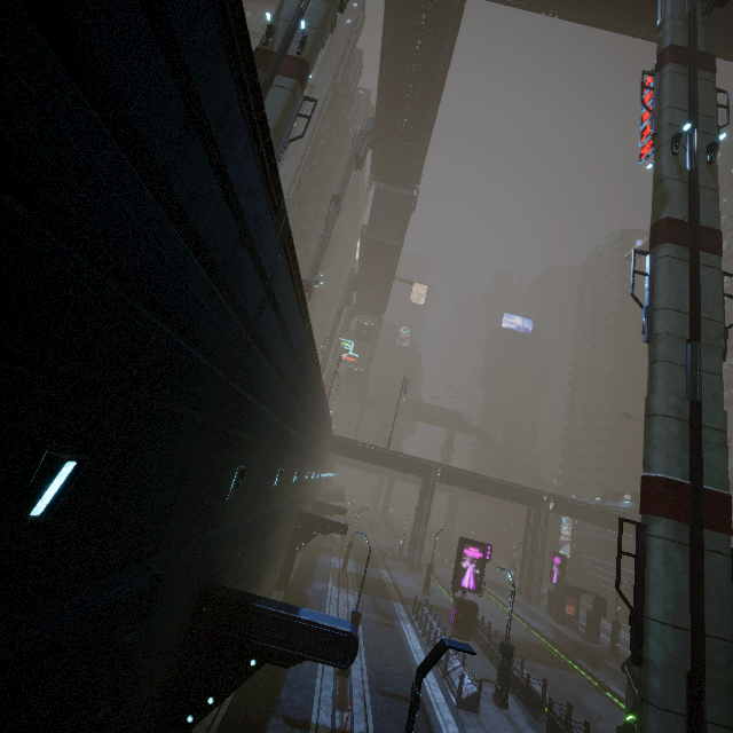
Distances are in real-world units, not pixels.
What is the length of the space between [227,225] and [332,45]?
164ft

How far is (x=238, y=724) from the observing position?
451 inches

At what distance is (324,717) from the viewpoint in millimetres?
12852

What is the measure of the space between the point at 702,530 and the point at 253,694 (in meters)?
15.2

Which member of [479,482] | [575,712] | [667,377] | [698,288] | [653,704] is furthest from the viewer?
[479,482]

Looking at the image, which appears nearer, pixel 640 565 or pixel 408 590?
pixel 640 565

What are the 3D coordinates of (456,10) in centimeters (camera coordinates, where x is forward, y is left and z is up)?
(2698, -662, 2618)

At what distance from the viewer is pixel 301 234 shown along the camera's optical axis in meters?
42.9

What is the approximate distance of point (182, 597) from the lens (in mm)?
7266

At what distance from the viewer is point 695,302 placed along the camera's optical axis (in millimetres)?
11797

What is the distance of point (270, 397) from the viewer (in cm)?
966

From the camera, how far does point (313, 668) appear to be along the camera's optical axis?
51.8 ft

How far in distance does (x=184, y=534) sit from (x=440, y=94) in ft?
130

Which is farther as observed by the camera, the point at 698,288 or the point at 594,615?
the point at 594,615

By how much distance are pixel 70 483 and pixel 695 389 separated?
14.8m

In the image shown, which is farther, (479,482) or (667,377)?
(479,482)

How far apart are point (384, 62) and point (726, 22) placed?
77.3 feet

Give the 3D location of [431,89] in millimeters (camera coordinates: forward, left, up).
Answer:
(32312, -5705, 24386)

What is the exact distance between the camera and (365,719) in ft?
43.7

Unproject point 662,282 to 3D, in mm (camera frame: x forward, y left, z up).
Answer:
(12180, -9839, 2798)

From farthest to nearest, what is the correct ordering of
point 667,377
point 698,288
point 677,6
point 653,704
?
point 677,6
point 698,288
point 667,377
point 653,704

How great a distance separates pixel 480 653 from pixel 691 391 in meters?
20.5

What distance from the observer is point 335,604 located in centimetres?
2420
